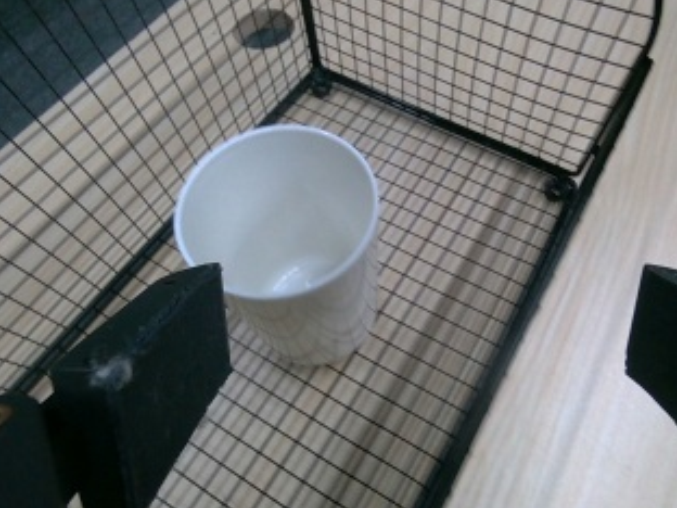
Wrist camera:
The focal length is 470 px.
cup pixel = (285,237)
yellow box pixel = Not in frame
point (671,166) → point (74,131) length = 0.41 m
